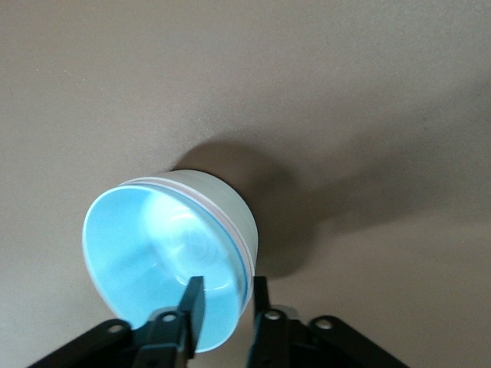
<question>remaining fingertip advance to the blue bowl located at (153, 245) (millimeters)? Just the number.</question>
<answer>62</answer>
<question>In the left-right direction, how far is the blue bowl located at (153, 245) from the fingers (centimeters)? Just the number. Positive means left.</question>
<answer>5.9</answer>
